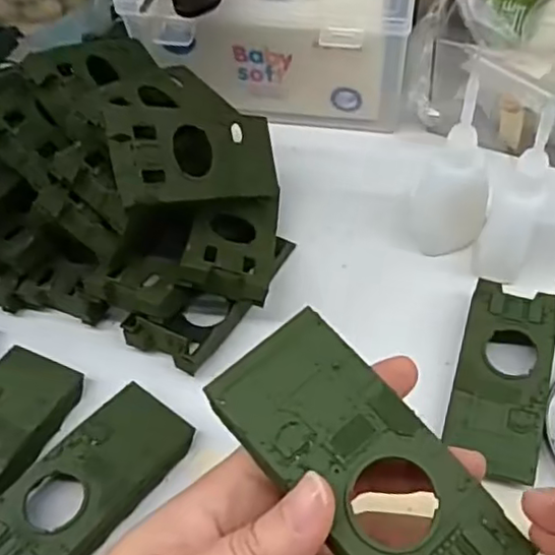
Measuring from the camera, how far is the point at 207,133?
13.50 inches

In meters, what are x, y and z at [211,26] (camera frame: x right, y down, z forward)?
(-0.039, -0.153, 0.412)

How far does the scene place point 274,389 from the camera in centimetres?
20.1

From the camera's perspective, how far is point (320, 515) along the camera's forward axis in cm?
17.2

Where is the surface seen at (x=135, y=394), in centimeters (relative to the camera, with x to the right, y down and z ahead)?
(-7.1, 6.0, 33.1)

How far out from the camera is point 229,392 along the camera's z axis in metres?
0.201

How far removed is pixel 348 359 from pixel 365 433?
0.025m

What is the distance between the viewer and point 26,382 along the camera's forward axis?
1.118 feet

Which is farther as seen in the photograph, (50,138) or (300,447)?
(50,138)

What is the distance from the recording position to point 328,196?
0.417 metres

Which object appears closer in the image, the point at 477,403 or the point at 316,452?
the point at 316,452

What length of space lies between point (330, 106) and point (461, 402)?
0.745 ft

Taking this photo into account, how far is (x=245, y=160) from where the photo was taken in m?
0.356

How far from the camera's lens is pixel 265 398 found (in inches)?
7.88

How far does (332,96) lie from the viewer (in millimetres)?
432

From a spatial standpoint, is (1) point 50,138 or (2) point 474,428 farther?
(1) point 50,138

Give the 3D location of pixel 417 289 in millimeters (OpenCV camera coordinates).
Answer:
(81, 7, 363)

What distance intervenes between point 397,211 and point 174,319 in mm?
158

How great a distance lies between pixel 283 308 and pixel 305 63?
163mm

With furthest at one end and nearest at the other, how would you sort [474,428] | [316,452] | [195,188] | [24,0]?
[24,0] → [195,188] → [474,428] → [316,452]

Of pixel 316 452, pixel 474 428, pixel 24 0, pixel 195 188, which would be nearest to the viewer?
pixel 316 452

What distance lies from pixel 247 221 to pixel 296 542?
0.716ft
